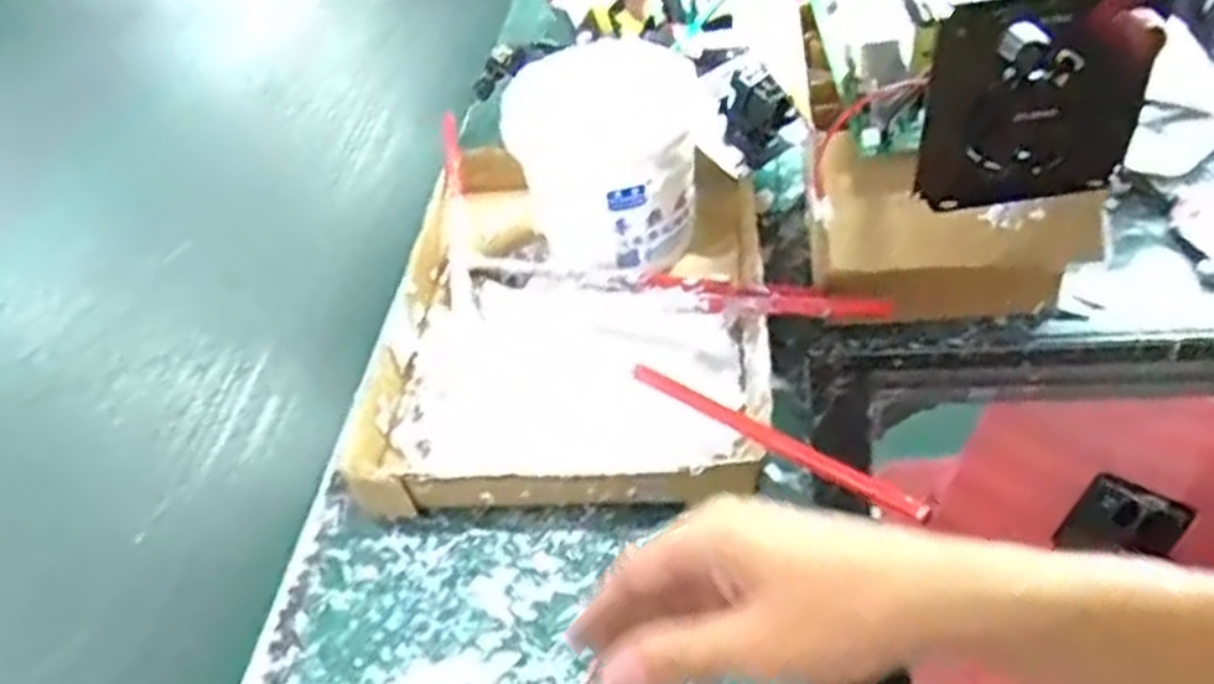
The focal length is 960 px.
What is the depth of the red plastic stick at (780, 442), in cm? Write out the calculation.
Edge pixels: (636, 365), (928, 520)
Physical size ≈ 17.2 cm
Apparent size = √((928 − 636)² + (520 − 365)²) = 331 px
Distance = focal length × physical size ÷ apparent size = 960 × 17.2 ÷ 331 = 49.9 cm
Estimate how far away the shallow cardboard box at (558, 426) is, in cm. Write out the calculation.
Edge pixels: (349, 412), (770, 409)
Physical size ≈ 27.5 cm
Apparent size = √((770 − 349)² + (412 − 409)²) = 421 px
Distance = focal length × physical size ÷ apparent size = 960 × 27.5 ÷ 421 = 62.7 cm
